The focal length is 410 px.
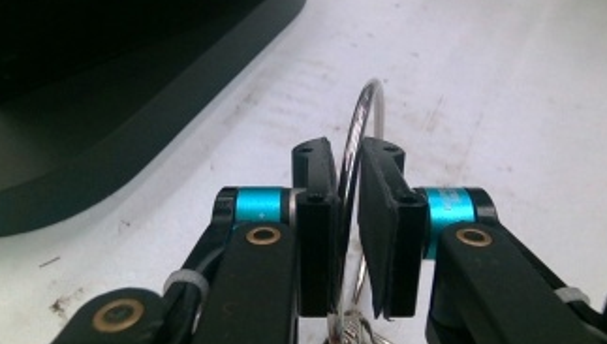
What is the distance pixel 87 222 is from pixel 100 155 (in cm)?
3.3

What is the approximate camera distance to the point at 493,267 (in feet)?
0.200

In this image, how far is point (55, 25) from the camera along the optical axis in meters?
0.223

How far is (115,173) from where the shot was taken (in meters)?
0.189

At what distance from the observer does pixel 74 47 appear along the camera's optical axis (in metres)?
0.237

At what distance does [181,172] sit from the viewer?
20.1 centimetres

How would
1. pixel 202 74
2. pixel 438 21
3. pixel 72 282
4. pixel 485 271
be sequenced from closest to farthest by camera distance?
pixel 485 271 → pixel 72 282 → pixel 202 74 → pixel 438 21

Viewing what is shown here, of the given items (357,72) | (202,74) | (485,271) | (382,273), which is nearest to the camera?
(485,271)

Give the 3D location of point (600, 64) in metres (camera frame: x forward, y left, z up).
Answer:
(0.240, -0.178, 0.064)

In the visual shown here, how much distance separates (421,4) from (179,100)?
185 millimetres

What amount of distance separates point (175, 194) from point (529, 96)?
19.6cm

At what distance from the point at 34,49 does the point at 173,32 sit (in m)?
0.080

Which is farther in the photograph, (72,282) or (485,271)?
(72,282)

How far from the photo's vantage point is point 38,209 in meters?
0.175

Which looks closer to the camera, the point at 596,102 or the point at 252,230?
the point at 252,230

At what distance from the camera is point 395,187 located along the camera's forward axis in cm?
8.6

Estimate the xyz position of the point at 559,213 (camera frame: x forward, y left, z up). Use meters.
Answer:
(0.180, -0.114, -0.018)

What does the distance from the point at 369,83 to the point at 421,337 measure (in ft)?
0.445

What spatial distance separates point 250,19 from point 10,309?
18.0cm

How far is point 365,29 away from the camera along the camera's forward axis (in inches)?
10.57

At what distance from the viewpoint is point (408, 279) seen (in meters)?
0.082

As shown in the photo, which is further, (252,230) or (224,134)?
(224,134)

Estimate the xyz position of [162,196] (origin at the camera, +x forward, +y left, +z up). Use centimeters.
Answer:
(19.3, 6.6, -1.1)
